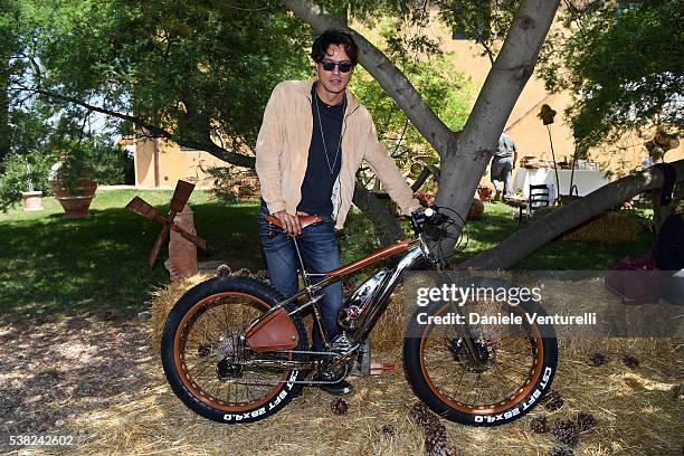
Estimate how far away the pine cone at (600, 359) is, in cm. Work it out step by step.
Edge pixels: (588, 359), (609, 359)
True span ≈ 16.7 cm
Apparent span = 609 - 588 = 21 px
Focal length ≈ 630 px
Distance from the camera = focal length · true span / apparent span = 630 · 16.7 / 21 = 501.0 cm
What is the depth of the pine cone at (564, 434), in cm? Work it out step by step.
Edge pixels: (568, 419), (568, 446)
True span ≈ 17.1 cm
Apparent span = 446 - 419 = 27 px
Distance from the camera = focal length · true span / apparent span = 630 · 17.1 / 27 = 399.0 cm
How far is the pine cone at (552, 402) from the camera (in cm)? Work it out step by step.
Edge pixels: (545, 408), (561, 394)
True span ≈ 15.5 cm
Apparent span = √((561 - 545)² + (408 - 394)²) = 21 px
Distance from the camera = focal length · true span / apparent span = 630 · 15.5 / 21 = 465.0 cm
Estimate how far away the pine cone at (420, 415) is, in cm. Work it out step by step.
Edge pixels: (414, 402), (426, 425)
True span ≈ 16.6 cm
Apparent span = √((426 - 414)² + (425 - 402)²) = 26 px
Distance from the camera = focal length · true span / apparent span = 630 · 16.6 / 26 = 402.2 cm
